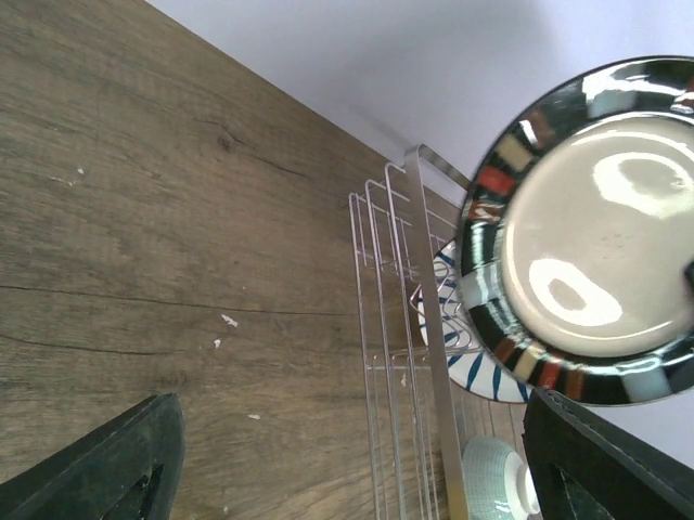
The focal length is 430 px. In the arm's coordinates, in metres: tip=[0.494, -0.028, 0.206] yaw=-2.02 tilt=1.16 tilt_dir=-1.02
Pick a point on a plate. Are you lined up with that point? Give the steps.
Plate: at (575, 249)
Where the gripper would land if lowered vertically: (45, 444)
Error right in the image ~ 0.209 m
Error up in the image ~ 0.119 m
Image right, in the arm's axes = (cos(yaw), sin(yaw)) = (cos(-2.02), sin(-2.02)) = (-0.434, -0.901)
Image up, in the arm's axes = (-sin(yaw), cos(yaw)) = (0.901, -0.434)
Move = error right * image right + error up * image up = 0.209 * (-0.434, -0.901) + 0.119 * (0.901, -0.434) = (0.017, -0.240) m
Target = tip + move = (0.494, -0.028) + (0.017, -0.240) = (0.511, -0.268) m
Distance to move = sqrt(0.017**2 + (-0.240)**2) = 0.241 m
Lined up (within 0.02 m)? 0.241 >= 0.02, so no
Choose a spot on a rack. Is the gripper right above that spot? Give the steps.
Rack: at (423, 417)
Where the gripper would land if lowered vertically: (45, 444)
Error right in the image ~ 0.366 m
Error up in the image ~ 0.039 m
Image right, in the arm's axes = (cos(yaw), sin(yaw)) = (cos(-2.02), sin(-2.02)) = (-0.434, -0.901)
Image up, in the arm's axes = (-sin(yaw), cos(yaw)) = (0.901, -0.434)
Move = error right * image right + error up * image up = 0.366 * (-0.434, -0.901) + 0.039 * (0.901, -0.434) = (-0.124, -0.347) m
Target = tip + move = (0.494, -0.028) + (-0.124, -0.347) = (0.370, -0.375) m
Distance to move = sqrt((-0.124)**2 + (-0.347)**2) = 0.368 m
Lined up (within 0.02 m)? 0.368 >= 0.02, so no
